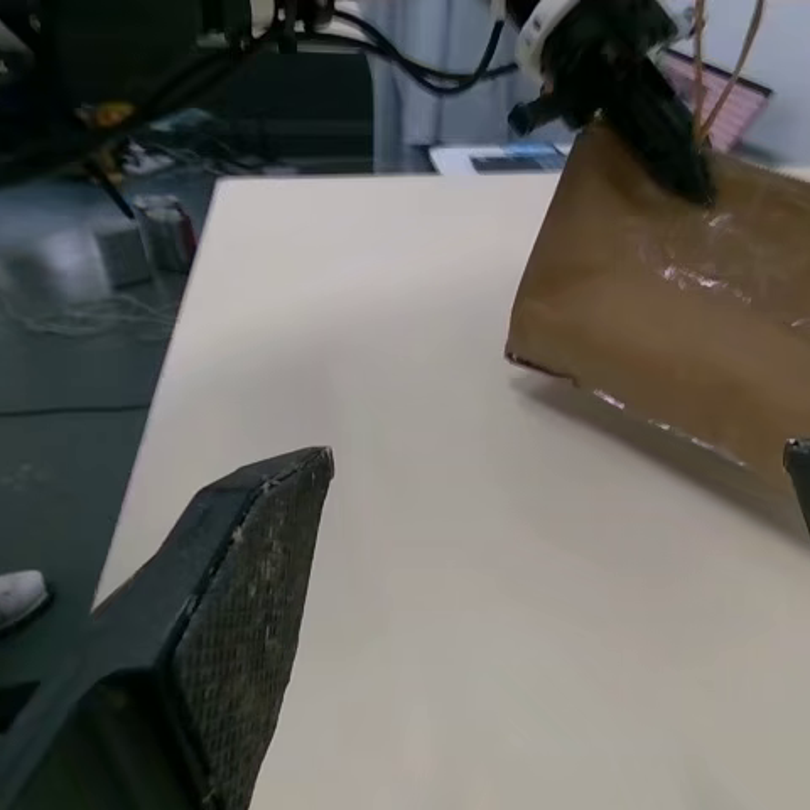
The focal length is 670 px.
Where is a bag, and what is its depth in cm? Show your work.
Position in the image: (753, 321)
Edges: (693, 438), (795, 179)
Span in the image = √((795 - 693)² + (438 - 179)²) = 278 px
Real span ≈ 12.8 cm
Depth = focal length · real span / span in the image = 670 · 12.8 / 278 = 30.8 cm
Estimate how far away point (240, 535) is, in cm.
7.0
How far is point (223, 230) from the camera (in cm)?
57.2
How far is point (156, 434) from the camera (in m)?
0.357
